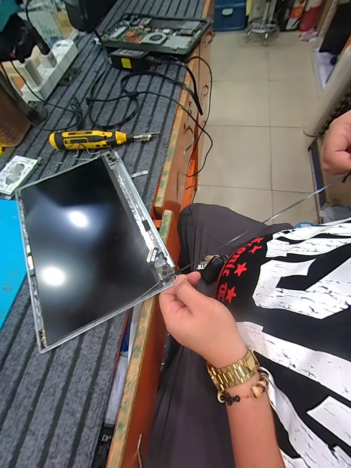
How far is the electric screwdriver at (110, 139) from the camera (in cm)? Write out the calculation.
Opposite edges: (48, 139), (157, 136)
Real span parallel to the image plane ≈ 23.4 cm
Apparent span = √((157 - 48)² + (139 - 136)²) = 109 px
Focal length ≈ 190 px
Distance = focal length · real span / apparent span = 190 · 23.4 / 109 = 40.8 cm
